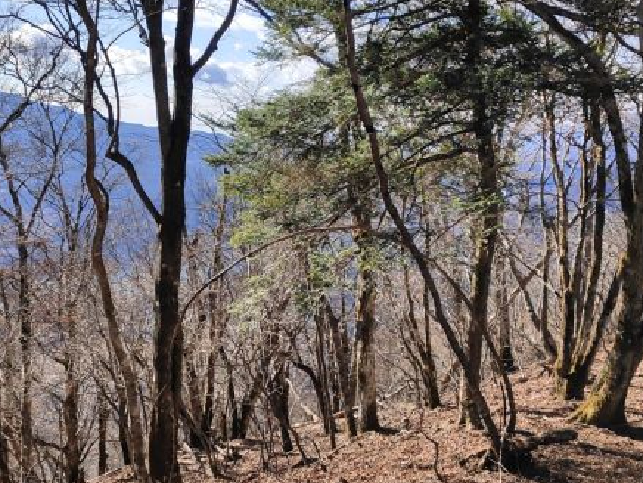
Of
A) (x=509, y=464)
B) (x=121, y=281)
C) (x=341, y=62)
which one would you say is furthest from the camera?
(x=121, y=281)

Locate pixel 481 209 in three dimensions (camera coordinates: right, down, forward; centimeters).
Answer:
(173, -36, 825)

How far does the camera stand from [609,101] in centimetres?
874

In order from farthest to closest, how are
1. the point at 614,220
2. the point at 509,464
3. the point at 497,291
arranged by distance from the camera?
the point at 614,220, the point at 497,291, the point at 509,464

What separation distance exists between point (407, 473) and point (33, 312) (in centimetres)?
937

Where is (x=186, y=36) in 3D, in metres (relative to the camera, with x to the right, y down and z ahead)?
(-1.39, -2.10, 7.57)

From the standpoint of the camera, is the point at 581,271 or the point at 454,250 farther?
the point at 581,271

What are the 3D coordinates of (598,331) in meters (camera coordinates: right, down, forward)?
(3.66, 1.19, 10.19)

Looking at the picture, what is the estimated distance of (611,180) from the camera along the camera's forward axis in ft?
41.6

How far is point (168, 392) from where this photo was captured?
7117 millimetres

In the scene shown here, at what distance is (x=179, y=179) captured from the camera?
757 cm

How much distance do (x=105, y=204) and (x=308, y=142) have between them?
314 centimetres

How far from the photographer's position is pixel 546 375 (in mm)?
14415

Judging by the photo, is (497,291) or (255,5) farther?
(497,291)

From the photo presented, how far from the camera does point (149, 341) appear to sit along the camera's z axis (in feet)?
39.9

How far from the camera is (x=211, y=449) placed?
35.1 feet

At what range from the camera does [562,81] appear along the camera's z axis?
8.07m

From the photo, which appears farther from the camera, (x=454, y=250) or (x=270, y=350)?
(x=270, y=350)

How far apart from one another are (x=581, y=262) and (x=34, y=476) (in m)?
13.7

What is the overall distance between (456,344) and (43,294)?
11135 mm

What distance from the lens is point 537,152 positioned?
13.2 metres

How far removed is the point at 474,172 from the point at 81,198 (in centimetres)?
1326

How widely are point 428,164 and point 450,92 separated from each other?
1.23 m
